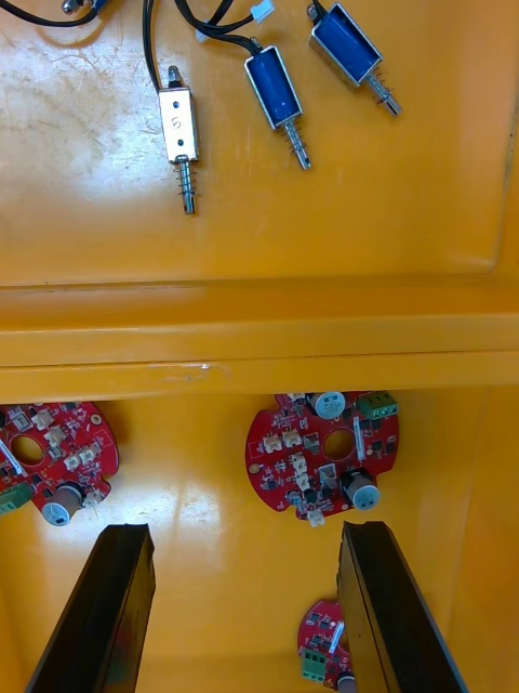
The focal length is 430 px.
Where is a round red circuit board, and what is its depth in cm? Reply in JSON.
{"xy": [321, 455], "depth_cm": 24.0}
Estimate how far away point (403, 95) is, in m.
0.197
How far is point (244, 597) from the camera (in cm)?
28.0
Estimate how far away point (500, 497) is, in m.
0.235
